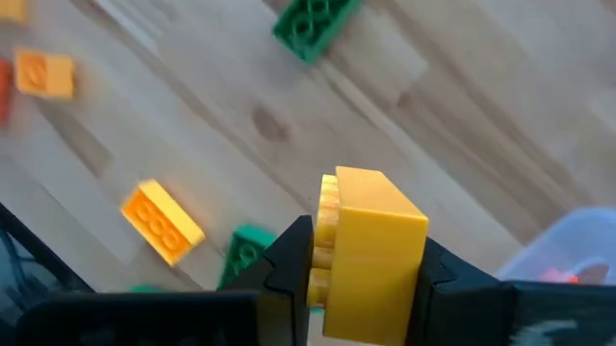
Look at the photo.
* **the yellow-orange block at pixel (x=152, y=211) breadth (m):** 0.04
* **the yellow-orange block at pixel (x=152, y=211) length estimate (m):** 0.06
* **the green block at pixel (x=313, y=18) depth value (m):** 0.20
